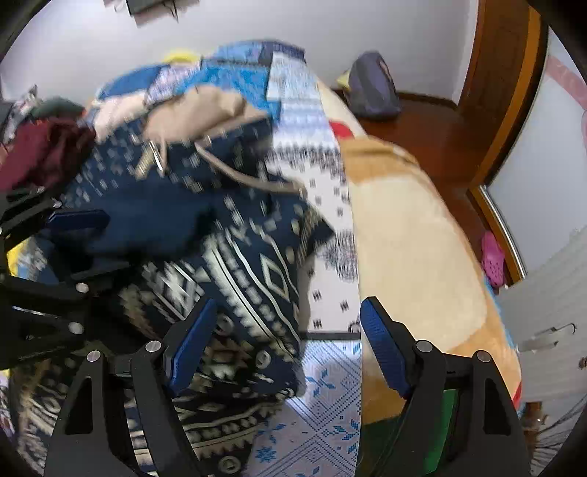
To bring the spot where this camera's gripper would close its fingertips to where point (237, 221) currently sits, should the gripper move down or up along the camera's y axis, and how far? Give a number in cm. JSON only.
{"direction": "up", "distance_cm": 5.6}

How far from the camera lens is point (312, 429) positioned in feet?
0.364

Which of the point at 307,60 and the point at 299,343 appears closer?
the point at 299,343

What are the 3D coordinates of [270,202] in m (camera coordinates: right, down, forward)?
(-0.014, -0.036, 0.200)

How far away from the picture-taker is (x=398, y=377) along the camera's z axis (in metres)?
0.062

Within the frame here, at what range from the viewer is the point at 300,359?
0.142 metres

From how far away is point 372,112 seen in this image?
107.1cm

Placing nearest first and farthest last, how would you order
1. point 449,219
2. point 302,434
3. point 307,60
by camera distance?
point 302,434
point 449,219
point 307,60

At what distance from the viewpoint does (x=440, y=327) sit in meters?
0.142

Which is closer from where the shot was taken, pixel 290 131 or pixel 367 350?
pixel 367 350

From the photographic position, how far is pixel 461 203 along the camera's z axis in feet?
2.627

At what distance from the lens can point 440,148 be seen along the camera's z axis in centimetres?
101.4

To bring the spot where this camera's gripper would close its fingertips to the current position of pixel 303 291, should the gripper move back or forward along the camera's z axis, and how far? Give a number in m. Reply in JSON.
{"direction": "forward", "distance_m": 0.042}

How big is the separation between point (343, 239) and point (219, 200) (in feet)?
0.407

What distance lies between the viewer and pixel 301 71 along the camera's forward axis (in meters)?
0.460

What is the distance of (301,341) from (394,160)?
9.81 inches

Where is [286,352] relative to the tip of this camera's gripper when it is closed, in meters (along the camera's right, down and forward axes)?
(-0.001, 0.032, 0.003)

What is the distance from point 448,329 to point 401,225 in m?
0.107

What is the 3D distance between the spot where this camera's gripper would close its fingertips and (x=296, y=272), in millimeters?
43

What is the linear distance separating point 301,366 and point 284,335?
2.7 cm

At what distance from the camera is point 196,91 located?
316 mm

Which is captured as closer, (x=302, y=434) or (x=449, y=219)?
(x=302, y=434)

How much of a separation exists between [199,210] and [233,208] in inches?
1.28

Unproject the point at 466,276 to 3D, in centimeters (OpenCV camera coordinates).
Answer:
(17.7, 3.3, 17.0)

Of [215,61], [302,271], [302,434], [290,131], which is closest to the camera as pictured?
[302,434]

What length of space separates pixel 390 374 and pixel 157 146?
30.5 cm

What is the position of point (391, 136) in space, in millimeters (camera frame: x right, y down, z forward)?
(581, -590, 1058)
